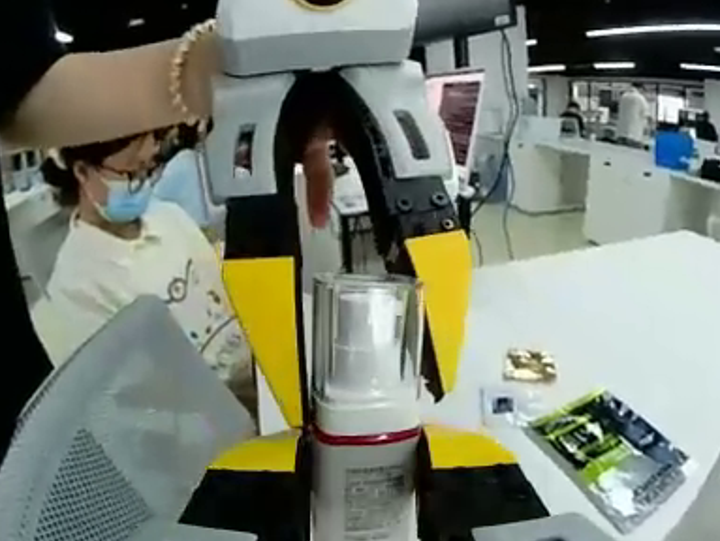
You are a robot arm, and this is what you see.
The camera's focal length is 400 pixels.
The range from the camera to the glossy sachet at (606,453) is 29.2 cm.
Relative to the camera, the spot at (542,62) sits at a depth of 451.6 cm.
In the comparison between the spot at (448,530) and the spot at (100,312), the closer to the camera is the spot at (448,530).
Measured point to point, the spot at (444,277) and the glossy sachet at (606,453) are 32.0 cm apart.
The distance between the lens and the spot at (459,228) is 12.3 cm.
